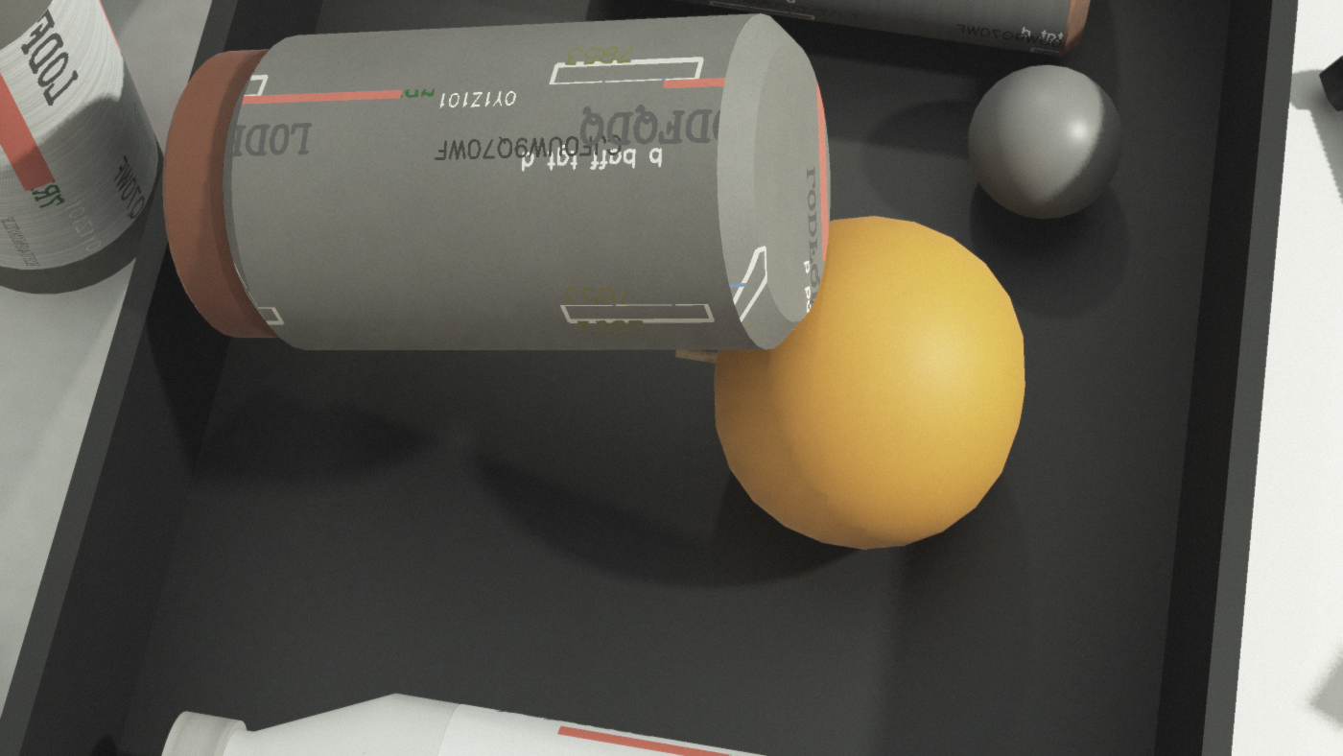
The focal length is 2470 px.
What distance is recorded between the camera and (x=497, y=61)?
0.529 meters

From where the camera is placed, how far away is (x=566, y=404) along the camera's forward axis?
0.635m

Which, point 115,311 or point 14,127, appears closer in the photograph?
point 14,127

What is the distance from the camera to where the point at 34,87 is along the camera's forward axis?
22.40 inches

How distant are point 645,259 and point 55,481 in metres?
0.199

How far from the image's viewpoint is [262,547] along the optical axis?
0.620m

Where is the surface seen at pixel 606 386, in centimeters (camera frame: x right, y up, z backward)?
(-1.7, -0.2, -63.7)

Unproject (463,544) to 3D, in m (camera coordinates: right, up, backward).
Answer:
(-0.052, -0.042, -0.620)

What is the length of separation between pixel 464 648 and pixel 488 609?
1.1cm

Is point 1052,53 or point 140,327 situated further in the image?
point 1052,53

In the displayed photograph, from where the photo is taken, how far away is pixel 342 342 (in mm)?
559

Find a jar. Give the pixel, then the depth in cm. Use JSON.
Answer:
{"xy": [506, 187], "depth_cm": 51.8}

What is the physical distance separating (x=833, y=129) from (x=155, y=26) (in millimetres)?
190

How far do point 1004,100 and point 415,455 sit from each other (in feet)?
0.576

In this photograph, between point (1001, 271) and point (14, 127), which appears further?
point (1001, 271)

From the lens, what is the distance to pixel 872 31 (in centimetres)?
67.9

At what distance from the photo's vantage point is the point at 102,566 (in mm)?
563

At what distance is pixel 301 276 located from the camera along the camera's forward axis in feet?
1.773
